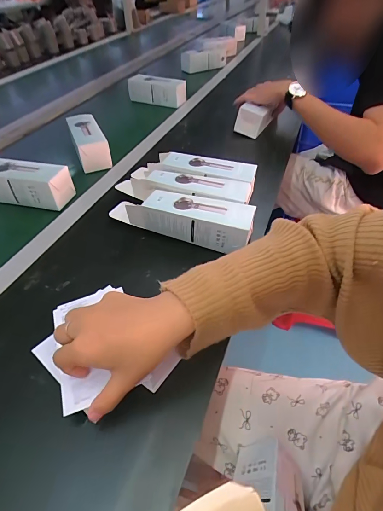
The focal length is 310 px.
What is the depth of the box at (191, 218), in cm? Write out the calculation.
Edge pixels: (114, 208), (251, 235)
Real size ≈ 21.7 cm
Size in the image = √((251 − 114)² + (235 − 208)²) = 140 px
Depth = focal length × real size / size in the image = 310 × 21.7 / 140 = 48.0 cm
